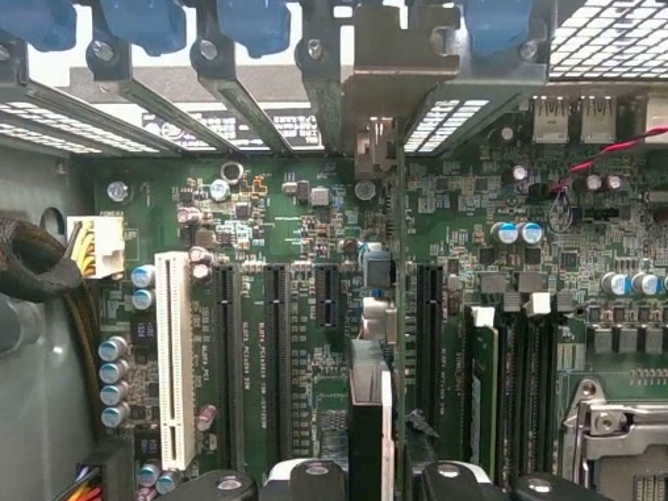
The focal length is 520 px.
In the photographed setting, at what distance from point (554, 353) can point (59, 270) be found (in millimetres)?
187

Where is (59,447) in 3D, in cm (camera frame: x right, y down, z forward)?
(-10.5, 7.6, 19.7)

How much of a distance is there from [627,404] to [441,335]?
84 mm

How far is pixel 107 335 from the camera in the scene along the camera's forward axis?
0.214 m

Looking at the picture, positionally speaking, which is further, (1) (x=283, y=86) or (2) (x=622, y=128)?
(2) (x=622, y=128)

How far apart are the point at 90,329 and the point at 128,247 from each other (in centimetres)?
3.7

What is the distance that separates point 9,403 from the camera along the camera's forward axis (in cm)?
17.1

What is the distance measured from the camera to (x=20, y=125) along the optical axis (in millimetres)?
141

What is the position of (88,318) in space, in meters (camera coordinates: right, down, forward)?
(-0.099, 0.028, 0.210)

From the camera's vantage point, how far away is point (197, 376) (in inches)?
8.39

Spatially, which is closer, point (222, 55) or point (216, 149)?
point (222, 55)

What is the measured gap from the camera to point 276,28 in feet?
0.302

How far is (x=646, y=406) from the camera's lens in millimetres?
207

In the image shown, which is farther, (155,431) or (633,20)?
(155,431)

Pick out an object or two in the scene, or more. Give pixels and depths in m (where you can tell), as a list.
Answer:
- braided cable [20, 261]
- gpu [372, 458]
- green motherboard [283, 226]: 0.211 m
- pale silver bracket [380, 71]: 0.095 m
- processor socket [650, 438]: 0.205 m

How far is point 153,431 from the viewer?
0.703 ft

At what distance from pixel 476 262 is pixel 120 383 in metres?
0.154

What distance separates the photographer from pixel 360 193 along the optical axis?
208 millimetres
